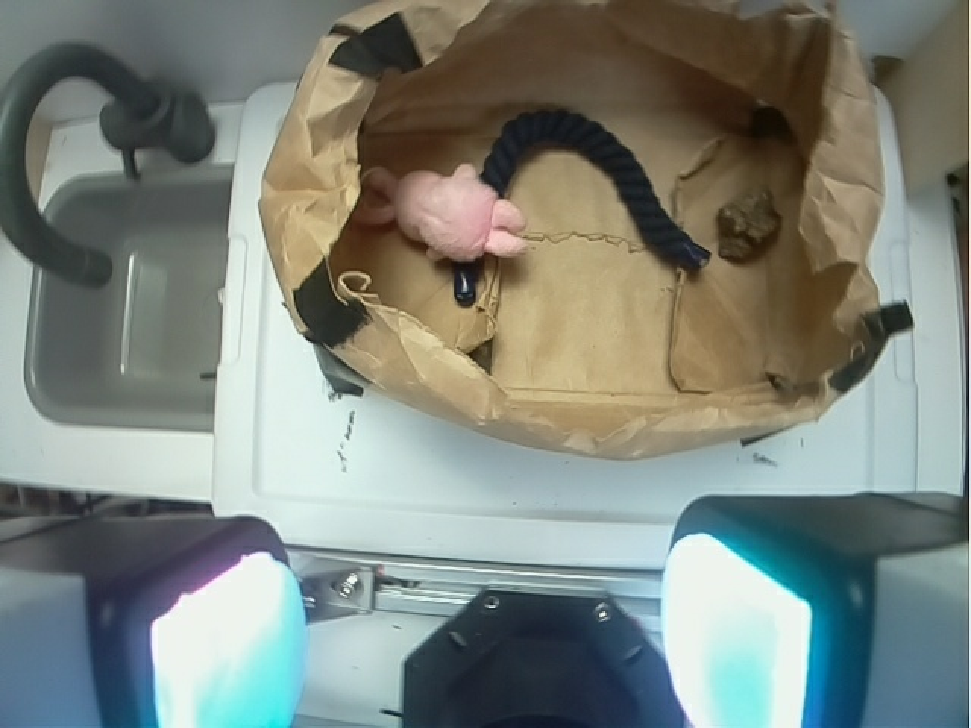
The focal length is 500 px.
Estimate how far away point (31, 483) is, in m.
0.35
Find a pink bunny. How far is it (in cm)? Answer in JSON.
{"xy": [452, 213], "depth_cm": 25.1}
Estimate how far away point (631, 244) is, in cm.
29.1
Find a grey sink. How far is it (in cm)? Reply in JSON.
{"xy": [129, 335], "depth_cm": 40.3}
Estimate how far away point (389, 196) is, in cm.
29.3
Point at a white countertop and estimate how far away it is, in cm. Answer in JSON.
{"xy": [457, 486], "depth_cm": 29.0}
